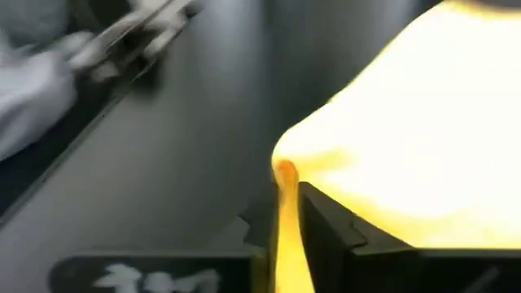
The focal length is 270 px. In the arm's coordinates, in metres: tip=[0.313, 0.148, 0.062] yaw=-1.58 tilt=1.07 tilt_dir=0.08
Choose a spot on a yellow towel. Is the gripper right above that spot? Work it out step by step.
Yellow towel: at (405, 149)
Going straight down, the gripper lands at: (297, 247)
Gap right in the picture ≈ 0.081 m
Gap up in the picture ≈ 0.062 m
Picture right, in the arm's axes = (cos(yaw), sin(yaw)) = (cos(-1.58), sin(-1.58)) = (-0.009, -1.000)
Picture up, in the arm's axes = (-sin(yaw), cos(yaw)) = (1.000, -0.009)
Move = gap right × picture right + gap up × picture up = 0.081 × (-0.009, -1.000) + 0.062 × (1.000, -0.009) = (0.061, -0.082) m
New position = tip + move = (0.313, 0.148) + (0.061, -0.082) = (0.374, 0.066) m
Length of the move = √(0.061² + (-0.082)²) = 0.102 m
Lined up (within 0.02 m)? 0.102 ≥ 0.02, so no
